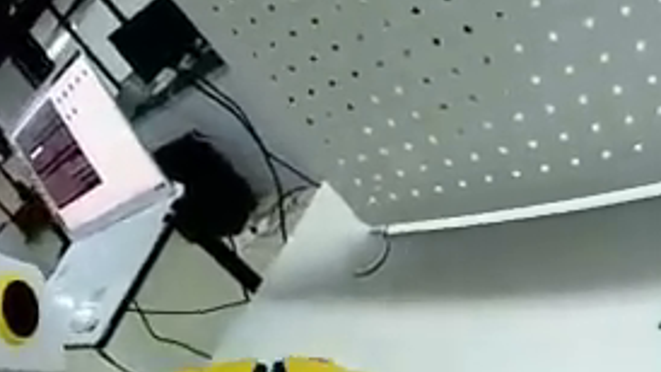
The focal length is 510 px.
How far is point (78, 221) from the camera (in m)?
0.86
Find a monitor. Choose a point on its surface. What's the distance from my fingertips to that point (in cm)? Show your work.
Where the fingertips would meet: at (304, 329), depth ≈ 12.8 cm
Monitor: at (95, 172), depth ≈ 76.7 cm
Forward = object depth − fingertip depth = 76.7 − 12.8 = 63.9 cm
Right of the fingertips ≈ -27.2 cm
Down from the fingertips ≈ 2.6 cm
Straight-line distance = √(forward² + right² + down²) = √(63.9² + (-27.2)² + 2.6²) = 69.5 cm
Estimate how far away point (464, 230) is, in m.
0.43
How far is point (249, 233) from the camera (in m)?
2.62
